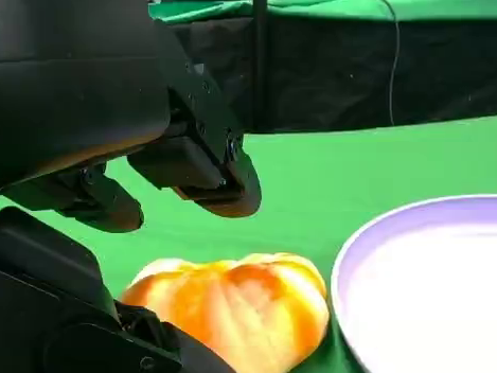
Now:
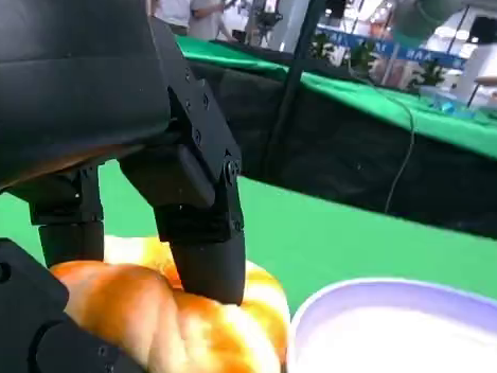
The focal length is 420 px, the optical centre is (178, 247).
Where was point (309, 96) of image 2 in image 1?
[281, 22]
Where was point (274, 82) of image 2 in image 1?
[243, 19]
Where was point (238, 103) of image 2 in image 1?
[212, 53]
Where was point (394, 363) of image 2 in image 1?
[438, 285]
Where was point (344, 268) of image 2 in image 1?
[368, 201]
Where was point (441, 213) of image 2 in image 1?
[447, 93]
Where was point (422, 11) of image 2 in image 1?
out of view
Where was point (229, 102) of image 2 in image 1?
[203, 56]
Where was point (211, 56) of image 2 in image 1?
[170, 16]
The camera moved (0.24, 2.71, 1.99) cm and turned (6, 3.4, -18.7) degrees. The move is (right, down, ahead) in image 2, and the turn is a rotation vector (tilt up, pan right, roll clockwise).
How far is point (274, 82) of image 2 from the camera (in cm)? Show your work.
Match in image 1: (243, 19)
Lens distortion: small
Corrected for the turn = (243, 19) rotated by (-6, -3.4, 18.7) degrees = (274, 101)
Disparity in y = 101 − 82 = 19 px
Pixels from centre = 101 − 247 = -146 px
Depth = (focal length × move down − pixels from centre × move ahead) ÷ disparity = (420 × 2.71 − (-146) × 1.99) ÷ 19 = (1138.2 − (-290.54)) ÷ 19 = 1428.74 ÷ 19 = 75.2 cm
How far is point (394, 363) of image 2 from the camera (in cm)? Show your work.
Match in image 1: (438, 285)
Lens distortion: small
Corrected for the turn = (438, 285) rotated by (-6, -3.4, 18.7) degrees = (379, 405)
Disparity in y = 405 − 363 = 42 px
Pixels from centre = 405 − 247 = 158 px
Depth = (focal length × move down − pixels from centre × move ahead) ÷ disparity = (420 × 2.71 − 158 × 1.99) ÷ 42 = (1138.2 − 314.42) ÷ 42 = 823.78 ÷ 42 = 19.6 cm
